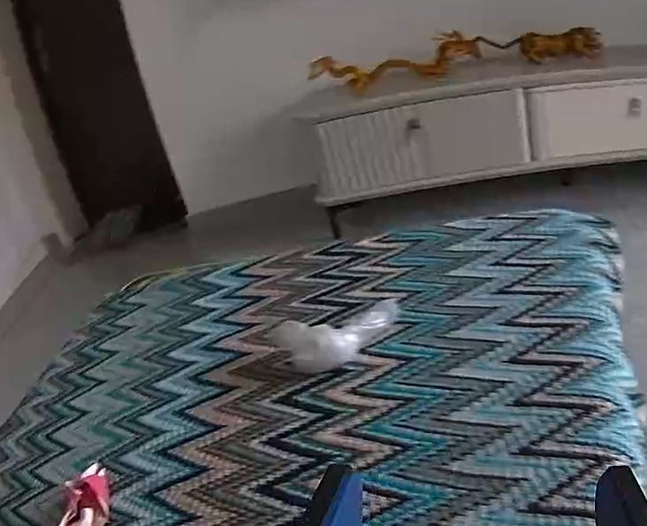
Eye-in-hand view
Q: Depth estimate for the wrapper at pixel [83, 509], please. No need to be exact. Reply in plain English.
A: The camera is 1 ft from the wrapper at pixel [83, 509].
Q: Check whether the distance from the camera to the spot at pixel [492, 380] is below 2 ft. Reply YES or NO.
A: YES
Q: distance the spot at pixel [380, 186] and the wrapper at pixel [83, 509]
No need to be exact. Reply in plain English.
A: I get 4 ft.
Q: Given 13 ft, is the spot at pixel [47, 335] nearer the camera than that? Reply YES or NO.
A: YES
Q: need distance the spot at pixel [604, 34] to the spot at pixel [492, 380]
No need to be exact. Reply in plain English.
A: Roughly 5 ft.
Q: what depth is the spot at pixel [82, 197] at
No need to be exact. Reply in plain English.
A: 9 ft from the camera.
